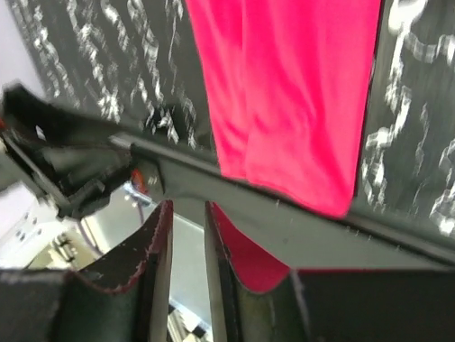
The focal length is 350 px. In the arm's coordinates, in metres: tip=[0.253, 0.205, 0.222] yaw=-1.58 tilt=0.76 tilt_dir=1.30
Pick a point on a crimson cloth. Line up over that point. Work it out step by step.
Crimson cloth: at (283, 12)
Spot straight below the gripper: (375, 56)
Error right in the picture ≈ -0.077 m
Error up in the picture ≈ 0.019 m
Picture right, in the arm's axes = (cos(yaw), sin(yaw)) = (cos(-1.58), sin(-1.58)) = (-0.009, -1.000)
Picture up, in the arm's axes = (-sin(yaw), cos(yaw)) = (1.000, -0.009)
Move = error right · picture right + error up · picture up = -0.077 · (-0.009, -1.000) + 0.019 · (1.000, -0.009) = (0.020, 0.077) m
New position = tip + move = (0.253, 0.205) + (0.020, 0.077) = (0.273, 0.282) m
Distance to move = √(0.020² + 0.077²) = 0.080 m
Lined up already (within 0.02 m)? 0.080 ≥ 0.02, so no
